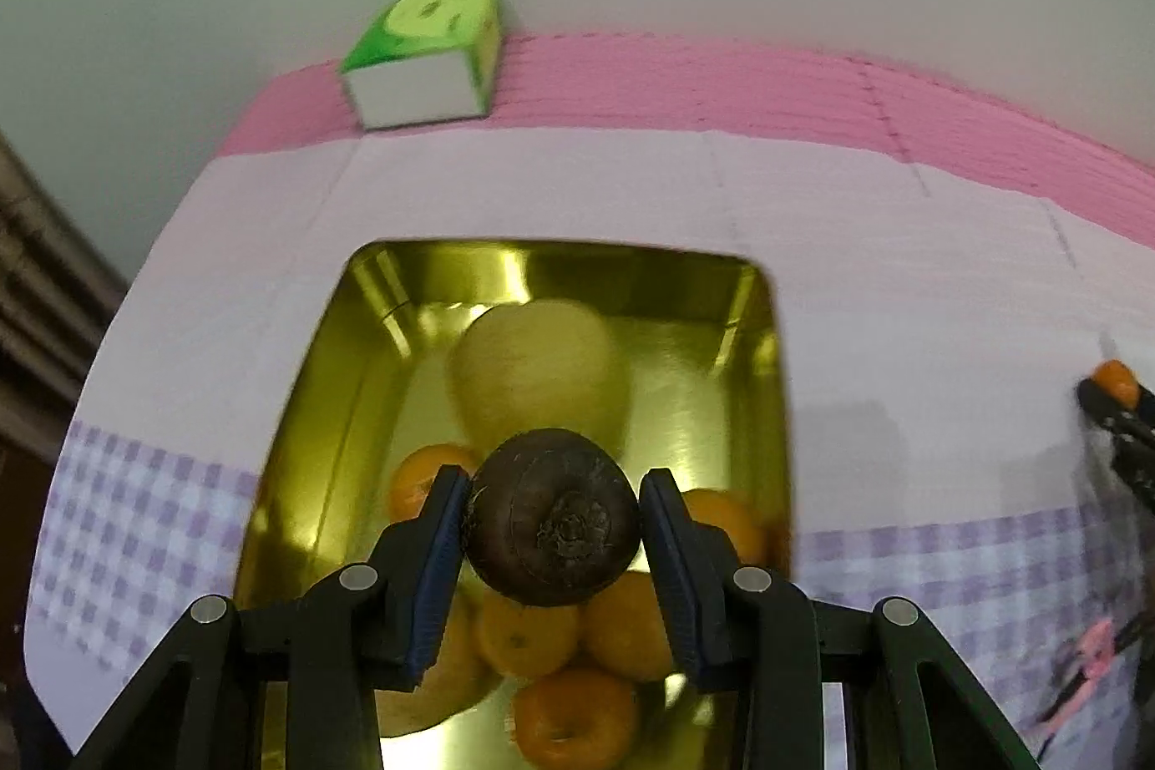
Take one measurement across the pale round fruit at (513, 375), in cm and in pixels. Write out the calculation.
Real span ~ 5.8 cm
Edges: (449, 377), (628, 374)
Apparent span = sqrt((628 - 449)**2 + (377 - 374)**2) = 179 px
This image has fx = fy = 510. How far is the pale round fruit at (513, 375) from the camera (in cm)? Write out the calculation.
Depth = focal length * real span / apparent span = 510 * 5.8 / 179 = 16.5 cm
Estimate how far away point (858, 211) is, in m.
0.26
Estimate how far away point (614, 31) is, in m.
0.38
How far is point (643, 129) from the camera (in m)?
0.31
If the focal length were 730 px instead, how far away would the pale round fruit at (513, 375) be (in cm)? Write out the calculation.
Depth = focal length * real span / apparent span = 730 * 5.8 / 179 = 23.7 cm
